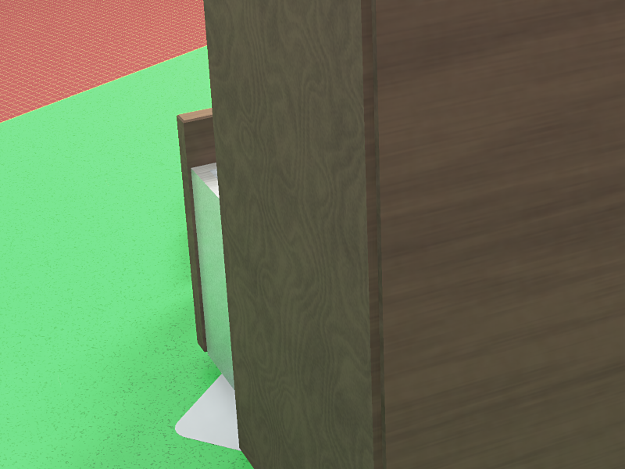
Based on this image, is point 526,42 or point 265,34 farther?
point 265,34

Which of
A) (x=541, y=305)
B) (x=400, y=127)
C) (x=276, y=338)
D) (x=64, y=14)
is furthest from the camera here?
(x=64, y=14)

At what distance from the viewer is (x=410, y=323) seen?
57.4 cm

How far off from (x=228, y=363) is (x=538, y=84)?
1.093ft

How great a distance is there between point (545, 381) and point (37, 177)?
60.4 cm

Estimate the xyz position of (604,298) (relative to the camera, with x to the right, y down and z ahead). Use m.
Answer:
(0.125, 0.028, 0.613)

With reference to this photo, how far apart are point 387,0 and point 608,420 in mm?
241

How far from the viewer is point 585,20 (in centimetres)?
54.9

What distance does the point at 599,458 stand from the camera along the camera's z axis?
2.143 feet

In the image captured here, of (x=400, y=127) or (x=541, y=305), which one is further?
(x=541, y=305)

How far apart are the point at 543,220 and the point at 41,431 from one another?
360mm

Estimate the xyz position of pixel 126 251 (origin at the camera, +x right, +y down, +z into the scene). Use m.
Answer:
(-0.131, 0.012, 1.005)

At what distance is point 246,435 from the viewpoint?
0.771 meters

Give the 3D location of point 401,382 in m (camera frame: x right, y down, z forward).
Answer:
(0.036, 0.061, 0.585)

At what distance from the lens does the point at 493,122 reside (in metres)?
0.550

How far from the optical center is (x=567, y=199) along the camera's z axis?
1.909ft

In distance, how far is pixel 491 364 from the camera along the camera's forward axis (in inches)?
23.68

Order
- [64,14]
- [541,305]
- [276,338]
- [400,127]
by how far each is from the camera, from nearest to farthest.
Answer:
1. [400,127]
2. [541,305]
3. [276,338]
4. [64,14]

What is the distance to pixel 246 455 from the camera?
78.0 centimetres

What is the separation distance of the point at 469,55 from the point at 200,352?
39.7 centimetres

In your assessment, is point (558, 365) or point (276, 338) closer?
point (558, 365)

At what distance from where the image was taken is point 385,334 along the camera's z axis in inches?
22.48
